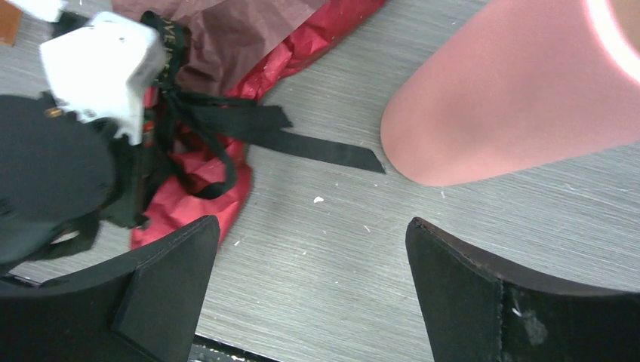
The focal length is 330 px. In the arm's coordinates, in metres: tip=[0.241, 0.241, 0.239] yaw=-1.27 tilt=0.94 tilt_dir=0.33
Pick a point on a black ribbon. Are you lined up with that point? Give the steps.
Black ribbon: pixel (227, 116)
Spot straight below the gripper: (320, 213)
Gap right in the image ≈ -0.089 m
Gap up in the image ≈ 0.097 m
Image right, in the arm's axes = (cos(yaw), sin(yaw)) = (cos(-1.27), sin(-1.27)) = (0.296, -0.955)
Image up, in the arm's axes = (-sin(yaw), cos(yaw)) = (0.955, 0.296)
Move = gap right × image right + gap up × image up = -0.089 × (0.296, -0.955) + 0.097 × (0.955, 0.296) = (0.066, 0.114) m
Goal = tip + move = (0.241, 0.241) + (0.066, 0.114) = (0.307, 0.355) m
Length of the move = √(0.066² + 0.114²) = 0.132 m
Lined up (within 0.02 m)? 0.132 ≥ 0.02, so no
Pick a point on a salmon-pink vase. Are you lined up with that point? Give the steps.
Salmon-pink vase: pixel (518, 101)
Spot straight below the gripper: (320, 213)
Gap right in the image ≈ 0.097 m
Gap up in the image ≈ 0.057 m
Image right, in the arm's axes = (cos(yaw), sin(yaw)) = (cos(-1.27), sin(-1.27)) = (0.296, -0.955)
Image up, in the arm's axes = (-sin(yaw), cos(yaw)) = (0.955, 0.296)
Move = gap right × image right + gap up × image up = 0.097 × (0.296, -0.955) + 0.057 × (0.955, 0.296) = (0.083, -0.076) m
Goal = tip + move = (0.241, 0.241) + (0.083, -0.076) = (0.324, 0.165) m
Length of the move = √(0.083² + (-0.076)²) = 0.113 m
Lined up (within 0.02 m)? 0.113 ≥ 0.02, so no
